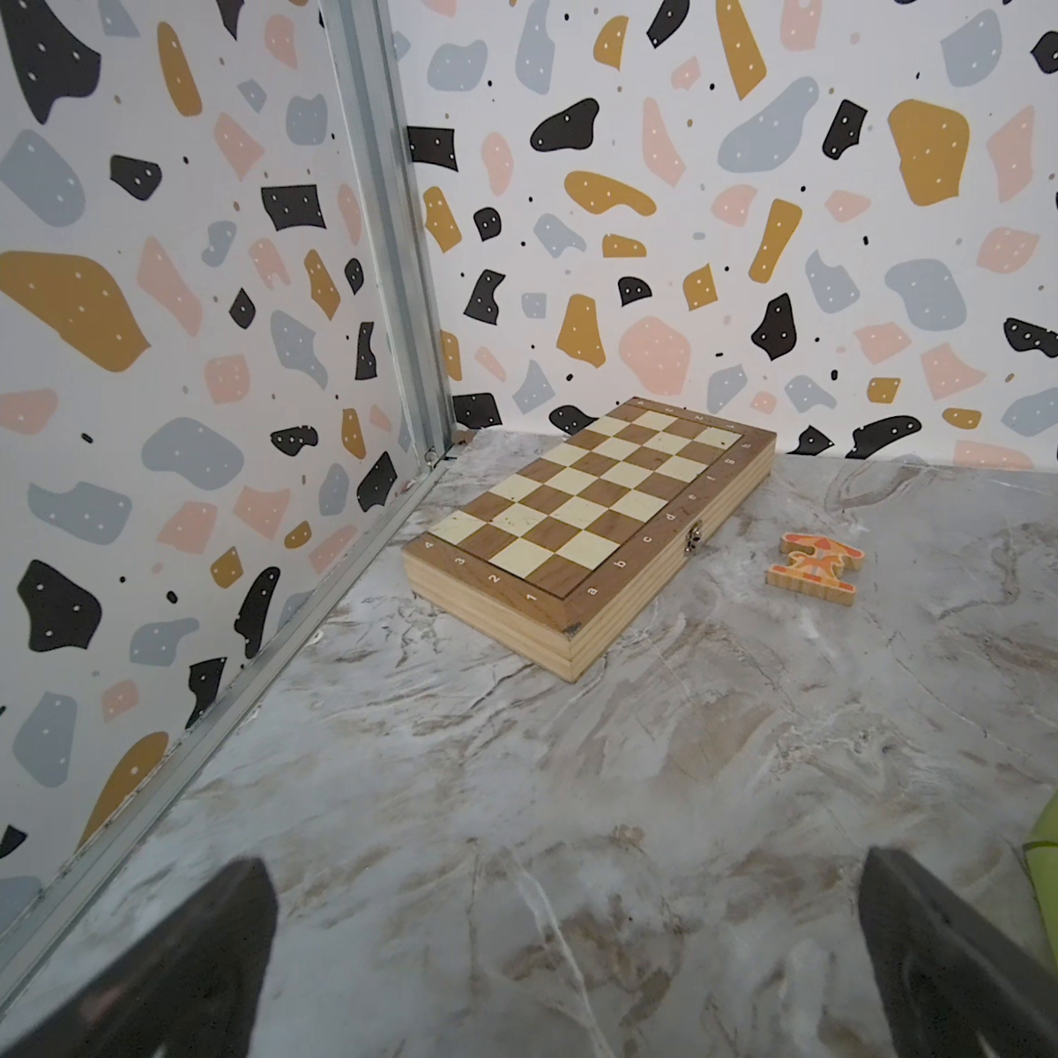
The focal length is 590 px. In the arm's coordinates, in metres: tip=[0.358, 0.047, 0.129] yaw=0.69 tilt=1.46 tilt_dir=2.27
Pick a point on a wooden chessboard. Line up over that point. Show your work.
Wooden chessboard: pixel (595, 512)
Where the gripper would land: below the picture
Offset right in the picture ≈ 0.014 m
Offset up in the picture ≈ 0.254 m
Picture right, in the arm's axes = (cos(yaw), sin(yaw)) = (cos(0.69), sin(0.69)) = (0.771, 0.637)
Picture up, in the arm's axes = (-sin(yaw), cos(yaw)) = (-0.637, 0.771)
Move = offset right * picture right + offset up * picture up = 0.014 * (0.771, 0.637) + 0.254 * (-0.637, 0.771) = (-0.151, 0.205) m
New position = tip + move = (0.358, 0.047) + (-0.151, 0.205) = (0.207, 0.252) m
Length of the move = sqrt((-0.151)^2 + 0.205^2) = 0.255 m
Lined up already (within 0.02 m)? 0.255 >= 0.02, so no
